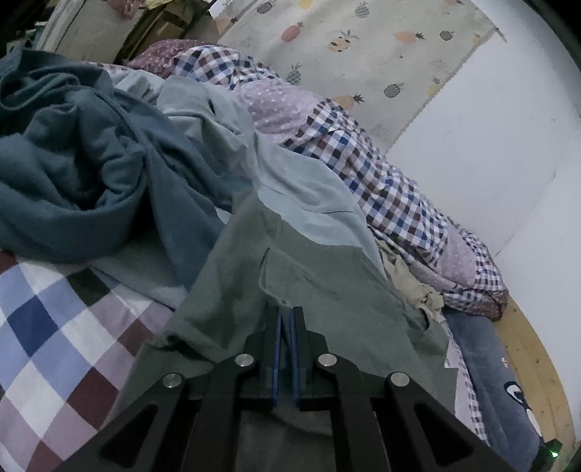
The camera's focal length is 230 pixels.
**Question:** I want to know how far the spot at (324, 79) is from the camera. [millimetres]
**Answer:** Looks like 960 millimetres.

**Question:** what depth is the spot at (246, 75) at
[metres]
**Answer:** Roughly 0.610 metres.

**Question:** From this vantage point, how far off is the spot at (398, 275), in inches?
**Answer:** 17.2 inches.

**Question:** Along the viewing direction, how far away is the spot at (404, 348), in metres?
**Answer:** Its depth is about 0.240 metres.

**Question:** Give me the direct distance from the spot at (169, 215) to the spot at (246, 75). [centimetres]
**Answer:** Estimated: 69.3 centimetres.

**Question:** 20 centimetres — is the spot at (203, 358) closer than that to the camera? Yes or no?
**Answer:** yes

